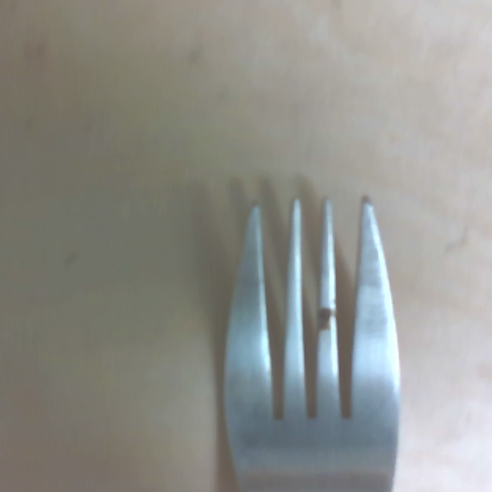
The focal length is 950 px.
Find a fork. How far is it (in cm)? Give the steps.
Position in the image: (317, 472)
Edge pixels: (226, 418), (398, 418)
Size in the image = 398 - 226 = 172 px
Actual size ~ 2.7 cm
Distance = focal length * actual size / size in the image = 950 * 2.7 / 172 = 14.9 cm
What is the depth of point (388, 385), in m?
0.15
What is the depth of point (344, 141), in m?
0.16
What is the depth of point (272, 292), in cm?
16.0
